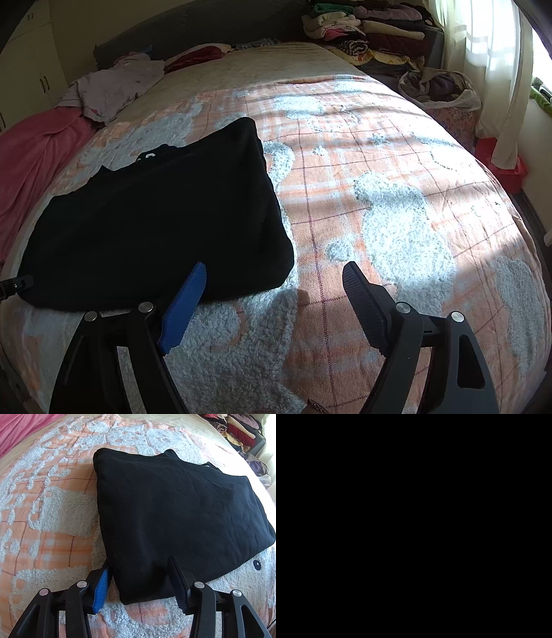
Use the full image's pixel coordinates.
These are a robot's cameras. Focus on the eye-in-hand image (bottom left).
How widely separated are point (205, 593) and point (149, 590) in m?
0.055

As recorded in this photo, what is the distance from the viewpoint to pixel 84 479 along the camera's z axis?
187mm

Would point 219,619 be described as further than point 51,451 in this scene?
No

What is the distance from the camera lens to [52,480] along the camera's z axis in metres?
0.176

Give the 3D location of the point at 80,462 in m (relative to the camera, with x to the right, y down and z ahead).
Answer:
(-0.102, -0.112, 0.204)

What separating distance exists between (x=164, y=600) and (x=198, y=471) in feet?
0.795

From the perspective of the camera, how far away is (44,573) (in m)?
0.116

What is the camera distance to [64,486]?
174 mm

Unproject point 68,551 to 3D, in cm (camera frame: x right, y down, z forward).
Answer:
(-8.0, 2.9, 13.6)

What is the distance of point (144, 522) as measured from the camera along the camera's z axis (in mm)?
134

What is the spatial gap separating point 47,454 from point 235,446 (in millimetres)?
1862

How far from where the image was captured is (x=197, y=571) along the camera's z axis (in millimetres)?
134

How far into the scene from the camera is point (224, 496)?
205 mm

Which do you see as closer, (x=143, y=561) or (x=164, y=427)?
(x=143, y=561)

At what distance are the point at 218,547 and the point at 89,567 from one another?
16.1 cm

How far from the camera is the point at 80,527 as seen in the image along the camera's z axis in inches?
6.00

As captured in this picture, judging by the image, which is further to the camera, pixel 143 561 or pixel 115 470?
pixel 115 470
